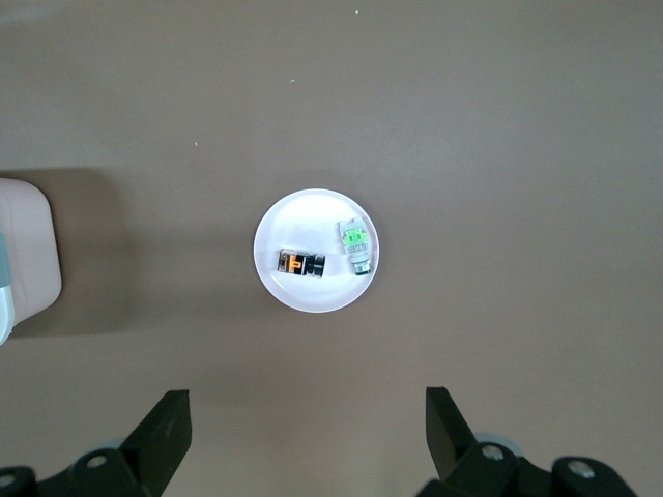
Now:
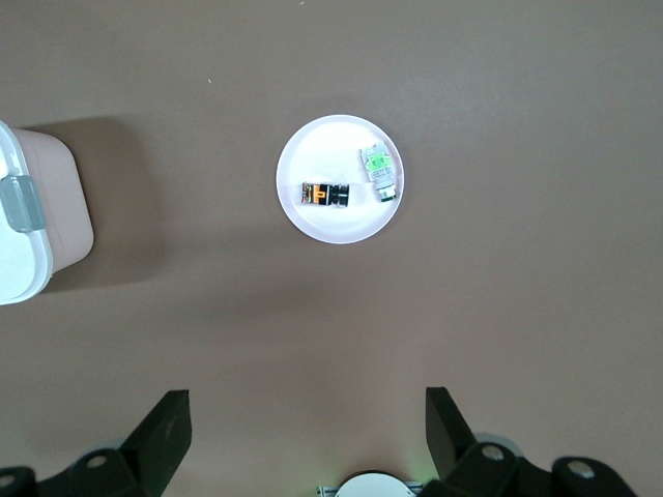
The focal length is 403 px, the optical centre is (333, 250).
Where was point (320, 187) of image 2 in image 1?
[296, 258]
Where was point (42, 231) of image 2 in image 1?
[7, 288]
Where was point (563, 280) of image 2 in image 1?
[526, 361]
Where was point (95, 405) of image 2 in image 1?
[42, 458]
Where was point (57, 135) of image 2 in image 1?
[34, 181]
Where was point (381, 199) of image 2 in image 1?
[356, 272]
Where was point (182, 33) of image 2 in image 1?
[173, 96]
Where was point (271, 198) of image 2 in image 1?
[248, 262]
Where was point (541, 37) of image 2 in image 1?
[515, 134]
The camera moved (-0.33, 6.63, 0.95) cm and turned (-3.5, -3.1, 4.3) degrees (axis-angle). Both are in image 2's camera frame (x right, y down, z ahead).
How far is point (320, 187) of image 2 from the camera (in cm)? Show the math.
In image 1: (296, 258)
Lens distortion: small
Corrected for the turn = (296, 258) rotated by (3.5, 3.1, -4.3) degrees = (318, 235)
Parallax in y = 235 - 187 = 48 px
Pixels from centre = 235 - 250 = -15 px
Depth = (focal length * move down - pixels from centre * move ahead) / parallax = (403 * 6.63 - (-15) * 0.95) / 48 = (2671.89 - (-14.25)) / 48 = 2686.14 / 48 = 56.0 cm
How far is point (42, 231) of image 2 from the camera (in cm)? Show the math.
In image 1: (7, 288)
Lens distortion: small
Corrected for the turn = (7, 288) rotated by (3.5, 3.1, -4.3) degrees = (46, 285)
Parallax in y = 285 - 231 = 54 px
Pixels from centre = 285 - 250 = 35 px
Depth = (focal length * move down - pixels from centre * move ahead) / parallax = (403 * 6.63 - 35 * 0.95) / 54 = (2671.89 - 33.25) / 54 = 2638.64 / 54 = 48.9 cm
